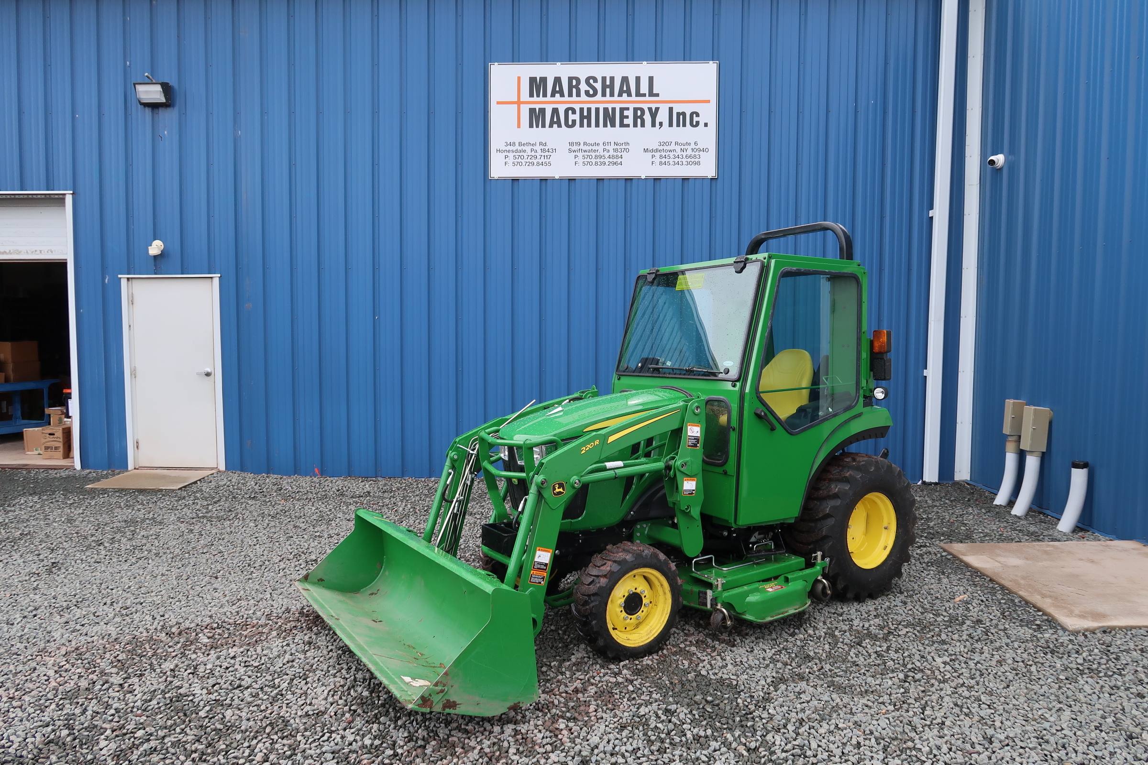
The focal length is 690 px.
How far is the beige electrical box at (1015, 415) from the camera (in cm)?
640.6
